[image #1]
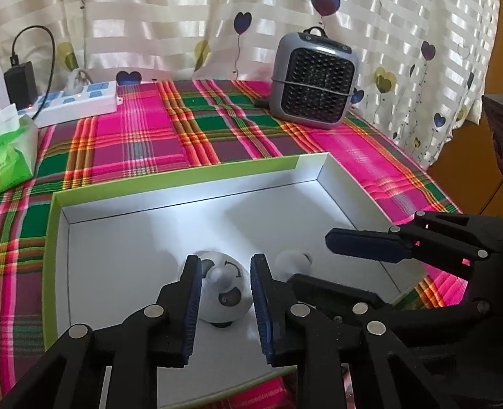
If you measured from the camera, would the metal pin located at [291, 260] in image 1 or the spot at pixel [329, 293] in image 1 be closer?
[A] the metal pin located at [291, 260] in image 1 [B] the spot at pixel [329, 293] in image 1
B
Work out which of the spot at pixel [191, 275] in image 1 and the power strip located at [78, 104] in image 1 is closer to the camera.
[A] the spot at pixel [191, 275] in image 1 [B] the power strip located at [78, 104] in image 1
A
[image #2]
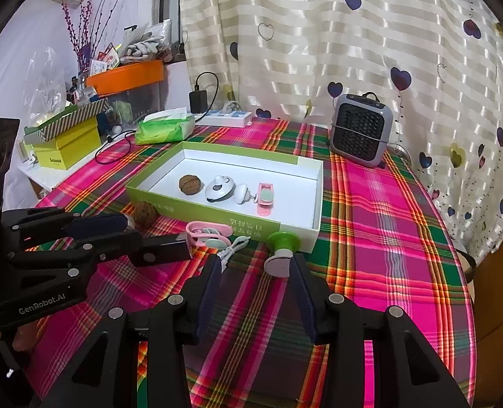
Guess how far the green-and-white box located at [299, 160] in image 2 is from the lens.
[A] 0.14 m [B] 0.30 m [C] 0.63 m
B
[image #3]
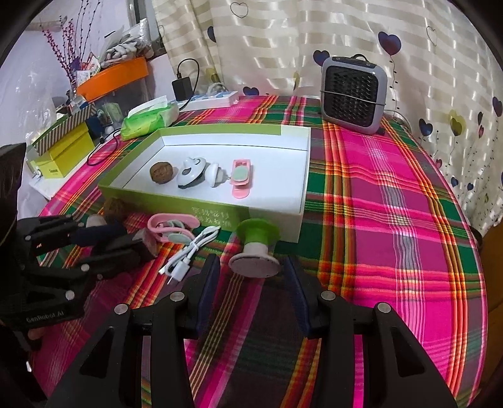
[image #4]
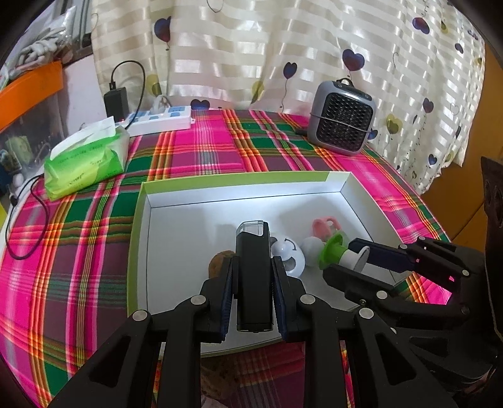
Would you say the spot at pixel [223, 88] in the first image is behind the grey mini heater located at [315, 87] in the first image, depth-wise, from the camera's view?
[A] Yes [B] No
A
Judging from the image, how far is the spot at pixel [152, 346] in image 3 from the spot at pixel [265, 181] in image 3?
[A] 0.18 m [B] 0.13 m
A
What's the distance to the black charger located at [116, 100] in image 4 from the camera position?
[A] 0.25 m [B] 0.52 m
A
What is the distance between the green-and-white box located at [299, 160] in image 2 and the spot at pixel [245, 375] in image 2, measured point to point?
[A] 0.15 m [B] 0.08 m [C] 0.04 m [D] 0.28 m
D
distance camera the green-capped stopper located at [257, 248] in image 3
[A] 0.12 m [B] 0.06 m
A
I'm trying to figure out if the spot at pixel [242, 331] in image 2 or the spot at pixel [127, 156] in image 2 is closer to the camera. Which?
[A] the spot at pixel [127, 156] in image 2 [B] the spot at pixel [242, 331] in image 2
B
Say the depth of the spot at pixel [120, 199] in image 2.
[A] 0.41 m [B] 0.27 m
B
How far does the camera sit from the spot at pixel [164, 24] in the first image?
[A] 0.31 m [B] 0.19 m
A
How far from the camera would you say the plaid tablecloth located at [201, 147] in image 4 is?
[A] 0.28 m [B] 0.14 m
A
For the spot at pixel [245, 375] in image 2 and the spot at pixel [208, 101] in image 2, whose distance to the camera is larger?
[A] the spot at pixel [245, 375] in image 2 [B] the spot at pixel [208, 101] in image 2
B
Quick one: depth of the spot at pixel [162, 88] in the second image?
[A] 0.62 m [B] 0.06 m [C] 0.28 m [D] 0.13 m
A
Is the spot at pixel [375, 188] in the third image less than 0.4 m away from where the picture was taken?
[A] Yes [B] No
A
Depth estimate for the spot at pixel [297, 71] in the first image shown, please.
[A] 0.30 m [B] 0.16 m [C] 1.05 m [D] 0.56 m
A
